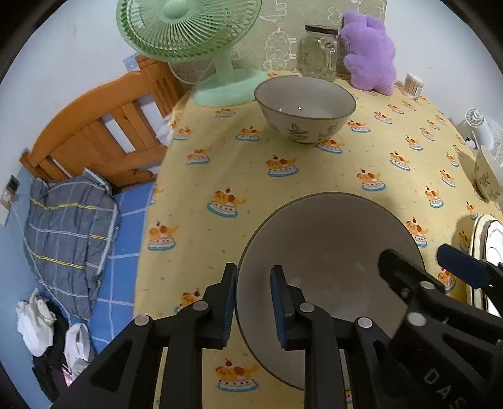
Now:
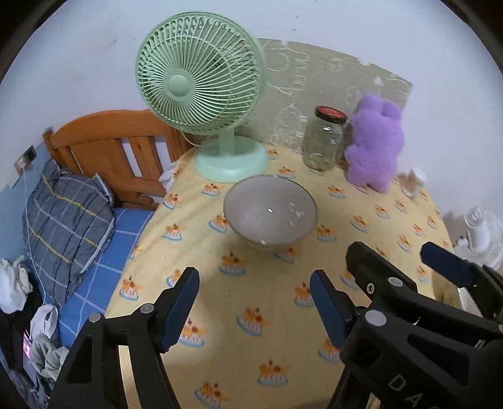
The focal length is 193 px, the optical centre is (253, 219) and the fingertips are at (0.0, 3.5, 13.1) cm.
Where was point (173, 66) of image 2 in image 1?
out of view
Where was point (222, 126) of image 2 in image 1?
[224, 44]
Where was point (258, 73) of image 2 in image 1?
out of view
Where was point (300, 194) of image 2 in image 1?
[329, 85]
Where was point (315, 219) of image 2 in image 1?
[354, 103]
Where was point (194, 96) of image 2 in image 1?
[192, 14]
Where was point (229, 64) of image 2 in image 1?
out of view
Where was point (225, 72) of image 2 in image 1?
out of view
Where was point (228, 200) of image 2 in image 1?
[260, 96]
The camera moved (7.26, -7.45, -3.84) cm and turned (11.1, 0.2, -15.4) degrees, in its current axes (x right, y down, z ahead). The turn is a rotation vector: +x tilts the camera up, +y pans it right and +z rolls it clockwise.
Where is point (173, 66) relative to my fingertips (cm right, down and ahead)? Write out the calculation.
Match in image 1: out of view, so can't triangulate
Depth ≈ 17.8 cm
Right of the camera ≈ -10.6 cm
Down from the camera ≈ -20.1 cm
Offset = (right, down, depth) - fingertips = (-10.6, -20.1, 17.8) - (0.0, 3.5, 13.1) = (-10.6, -23.6, 4.7) cm
If I closed now, would that point be between the fingertips? no
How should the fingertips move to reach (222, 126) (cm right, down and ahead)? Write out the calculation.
Match in image 1: (224, 44)
Lens distortion: too large to triangulate
Depth ≈ 28.2 cm
Right of the camera ≈ -5.0 cm
Down from the camera ≈ -14.9 cm
Offset = (right, down, depth) - fingertips = (-5.0, -14.9, 28.2) - (0.0, 3.5, 13.1) = (-5.0, -18.4, 15.1) cm
If I closed now, would that point be between the fingertips? no
